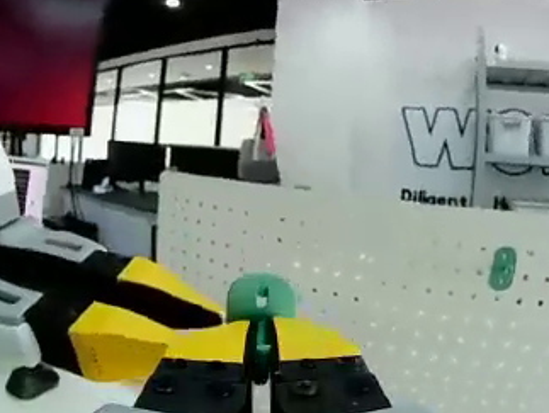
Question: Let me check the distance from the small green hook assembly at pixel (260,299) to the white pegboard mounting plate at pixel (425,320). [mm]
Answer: 291 millimeters

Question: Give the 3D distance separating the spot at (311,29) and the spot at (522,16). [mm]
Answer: 1786 millimeters

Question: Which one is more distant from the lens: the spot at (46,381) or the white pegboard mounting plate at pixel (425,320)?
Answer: the spot at (46,381)

